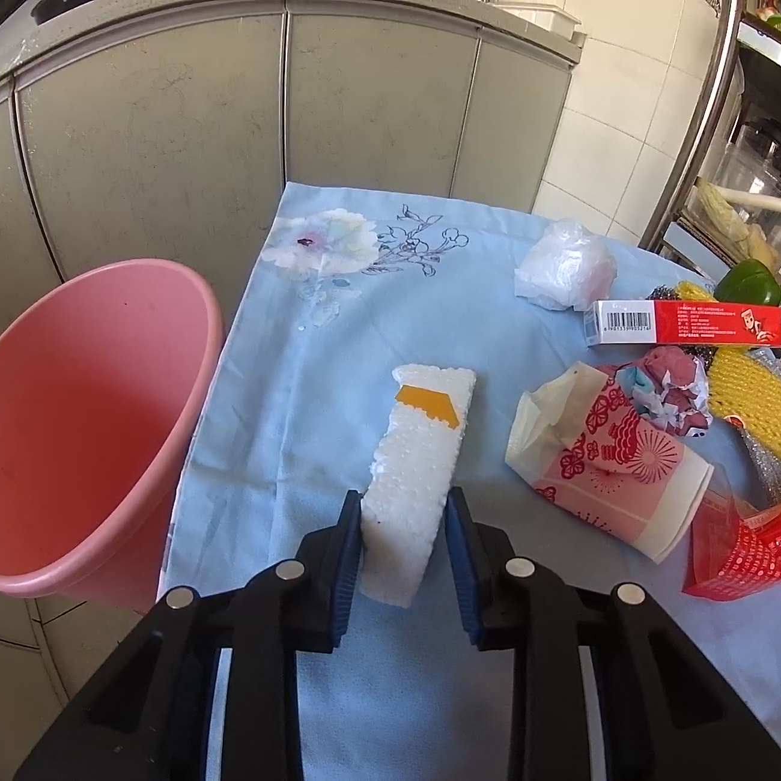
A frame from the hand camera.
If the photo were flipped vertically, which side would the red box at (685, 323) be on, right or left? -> Right.
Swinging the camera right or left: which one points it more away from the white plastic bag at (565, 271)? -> Left.
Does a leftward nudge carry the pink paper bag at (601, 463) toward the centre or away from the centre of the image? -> Toward the centre.
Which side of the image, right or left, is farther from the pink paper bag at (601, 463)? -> Left.
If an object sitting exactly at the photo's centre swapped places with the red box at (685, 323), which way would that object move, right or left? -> Right.
